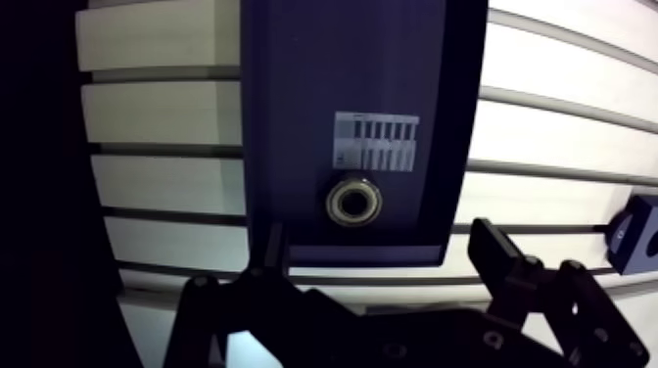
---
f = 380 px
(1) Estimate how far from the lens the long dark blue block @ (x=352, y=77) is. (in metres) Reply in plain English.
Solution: Roughly 0.204 m from the viewpoint.
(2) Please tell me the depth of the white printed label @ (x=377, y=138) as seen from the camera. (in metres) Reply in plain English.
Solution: That's 0.220 m.
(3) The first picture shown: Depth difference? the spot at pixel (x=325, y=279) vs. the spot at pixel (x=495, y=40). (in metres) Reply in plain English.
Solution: My estimate is 0.080 m.
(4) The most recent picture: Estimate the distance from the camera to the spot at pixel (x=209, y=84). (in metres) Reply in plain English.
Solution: Close to 0.211 m.
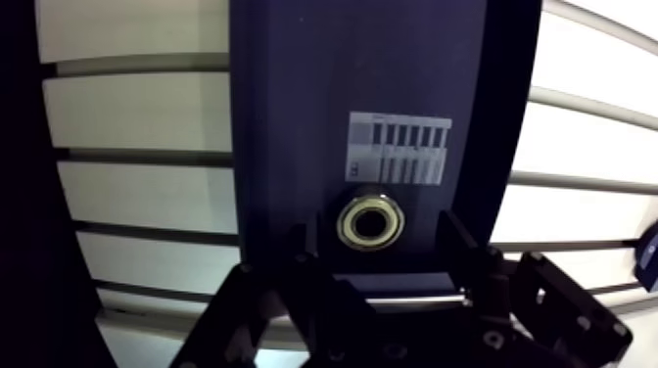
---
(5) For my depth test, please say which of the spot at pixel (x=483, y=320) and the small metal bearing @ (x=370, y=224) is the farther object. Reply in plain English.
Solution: Farther: the small metal bearing @ (x=370, y=224)
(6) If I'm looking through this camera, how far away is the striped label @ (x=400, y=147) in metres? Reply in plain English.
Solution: It's 0.177 m away.
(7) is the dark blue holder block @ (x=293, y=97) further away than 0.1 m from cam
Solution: Yes
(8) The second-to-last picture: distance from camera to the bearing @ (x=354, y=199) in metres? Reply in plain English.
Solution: Estimated at 0.232 m.
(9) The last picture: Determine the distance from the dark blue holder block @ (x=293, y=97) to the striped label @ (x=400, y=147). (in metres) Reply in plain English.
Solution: I'd say 0.056 m.
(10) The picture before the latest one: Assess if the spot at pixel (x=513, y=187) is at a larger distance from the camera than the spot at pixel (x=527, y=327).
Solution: No
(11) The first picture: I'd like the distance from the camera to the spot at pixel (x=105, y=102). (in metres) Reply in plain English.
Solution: It's about 0.213 m away.
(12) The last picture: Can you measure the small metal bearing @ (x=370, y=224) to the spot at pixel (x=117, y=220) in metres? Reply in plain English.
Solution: About 0.148 m, straight-line.
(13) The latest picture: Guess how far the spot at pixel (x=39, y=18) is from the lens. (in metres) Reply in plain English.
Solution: It's about 0.145 m away.
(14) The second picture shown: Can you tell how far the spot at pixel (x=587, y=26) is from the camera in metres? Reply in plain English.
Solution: Somewhere near 0.151 m.
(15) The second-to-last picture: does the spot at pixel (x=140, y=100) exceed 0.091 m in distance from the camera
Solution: Yes
